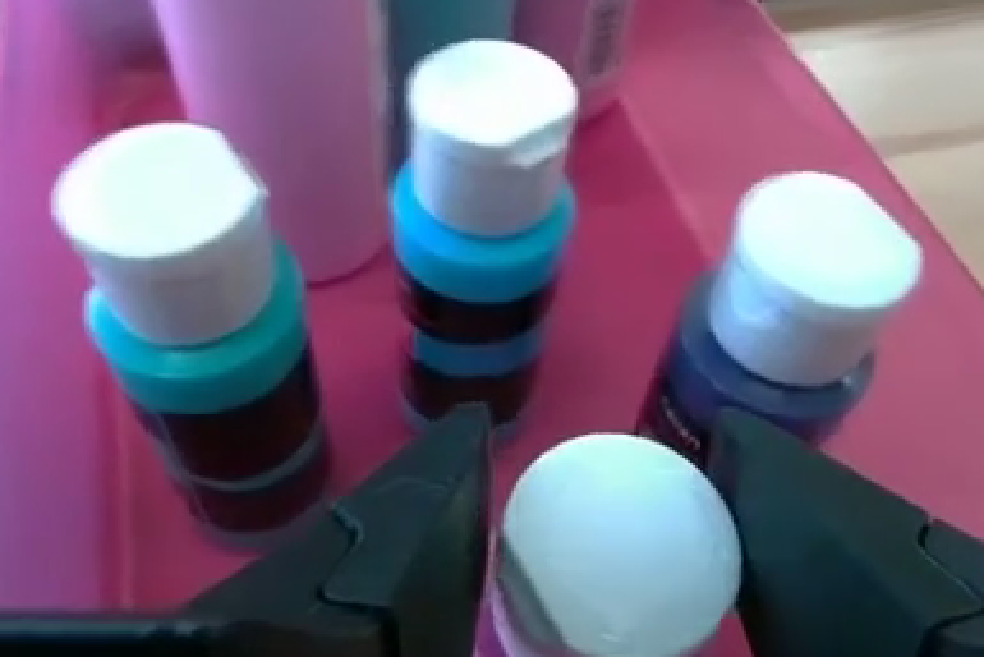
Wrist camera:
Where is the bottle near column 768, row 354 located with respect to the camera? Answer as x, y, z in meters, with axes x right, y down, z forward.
0.038, 0.007, 0.127
